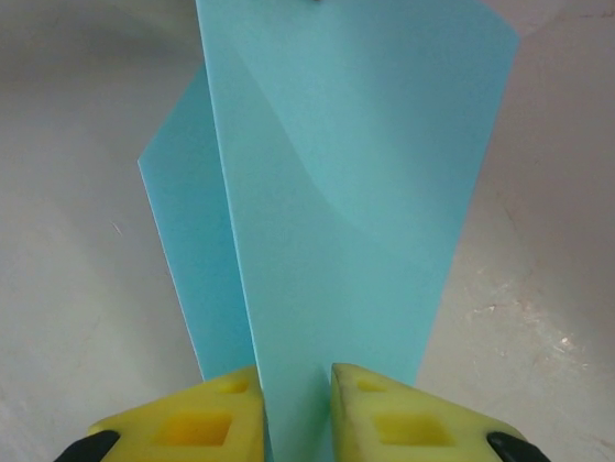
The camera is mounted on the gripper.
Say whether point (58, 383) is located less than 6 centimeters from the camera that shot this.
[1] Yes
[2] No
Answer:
[2] No
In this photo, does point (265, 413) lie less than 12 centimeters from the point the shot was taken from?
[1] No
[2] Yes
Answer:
[2] Yes
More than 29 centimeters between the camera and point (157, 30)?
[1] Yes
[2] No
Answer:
[2] No
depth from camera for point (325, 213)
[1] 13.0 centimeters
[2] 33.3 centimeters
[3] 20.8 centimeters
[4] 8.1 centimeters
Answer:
[1] 13.0 centimeters
